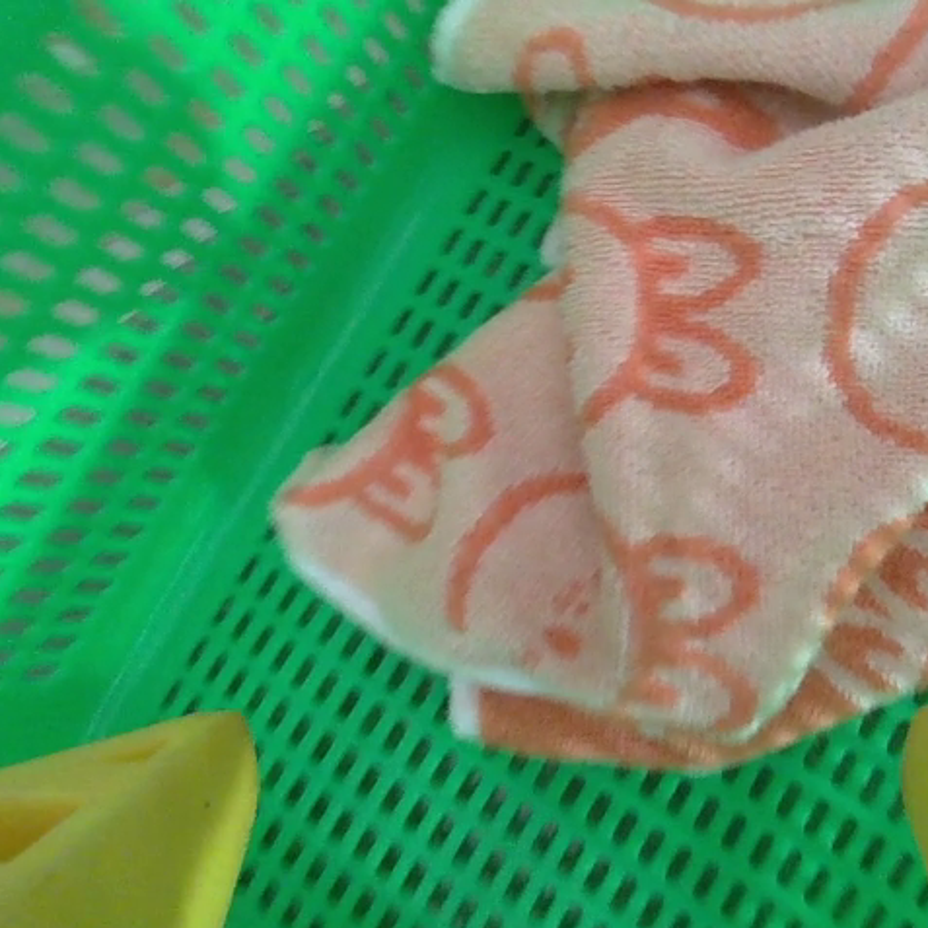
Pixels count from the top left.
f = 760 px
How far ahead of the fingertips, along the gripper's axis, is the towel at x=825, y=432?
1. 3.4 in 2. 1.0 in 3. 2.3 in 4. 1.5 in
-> 3
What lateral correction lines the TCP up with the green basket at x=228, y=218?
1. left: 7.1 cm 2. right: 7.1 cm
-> 1
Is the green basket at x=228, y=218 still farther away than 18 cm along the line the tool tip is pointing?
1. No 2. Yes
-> 1
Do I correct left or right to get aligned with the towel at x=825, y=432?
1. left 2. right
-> 2
